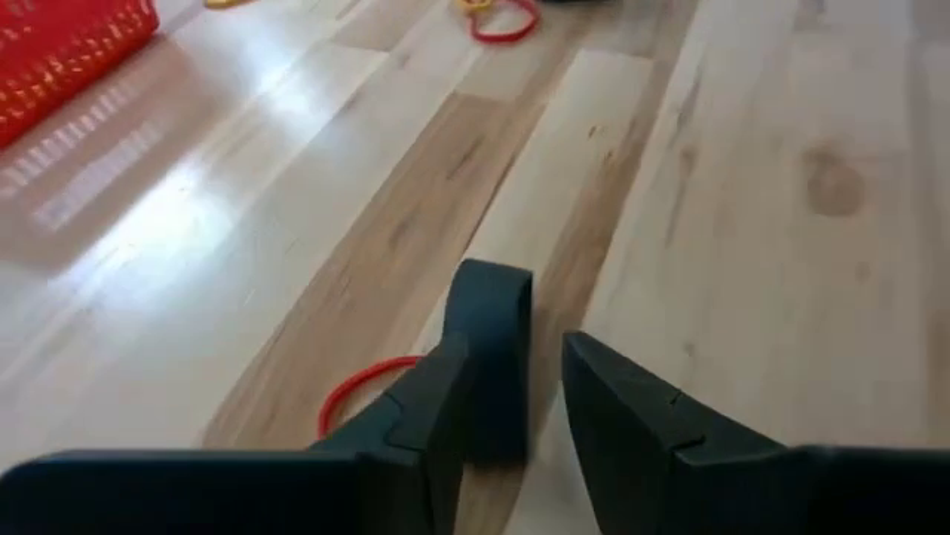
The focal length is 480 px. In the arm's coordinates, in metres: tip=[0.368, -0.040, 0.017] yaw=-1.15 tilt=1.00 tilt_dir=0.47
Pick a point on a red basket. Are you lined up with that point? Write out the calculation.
Red basket: at (67, 37)
Where the gripper would land if it went straight down: (522, 369)
Offset right in the picture ≈ -0.206 m
Offset up in the picture ≈ 0.173 m
Picture right, in the arm's axes = (cos(yaw), sin(yaw)) = (cos(-1.15), sin(-1.15)) = (0.408, -0.913)
Picture up, in the arm's axes = (-sin(yaw), cos(yaw)) = (0.913, 0.408)
Move = offset right × picture right + offset up × picture up = -0.206 × (0.408, -0.913) + 0.173 × (0.913, 0.408) = (0.074, 0.259) m
Goal = tip + move = (0.368, -0.040) + (0.074, 0.259) = (0.442, 0.219) m
Distance to move = √(0.074² + 0.259²) = 0.269 m
Lined up (within 0.02 m)? 0.269 ≥ 0.02, so no
